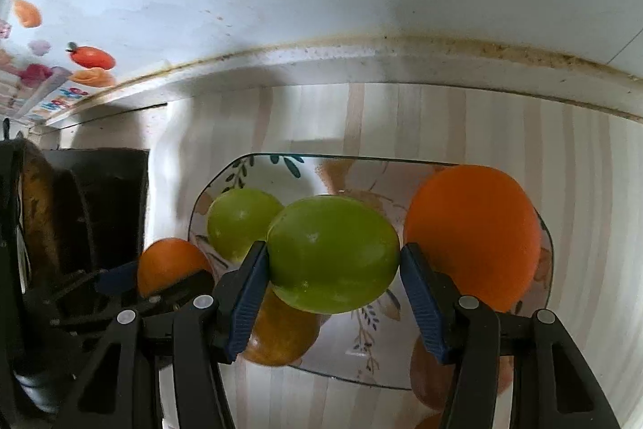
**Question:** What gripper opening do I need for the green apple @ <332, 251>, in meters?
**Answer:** 0.051

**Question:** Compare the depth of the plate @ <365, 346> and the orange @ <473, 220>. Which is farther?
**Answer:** plate

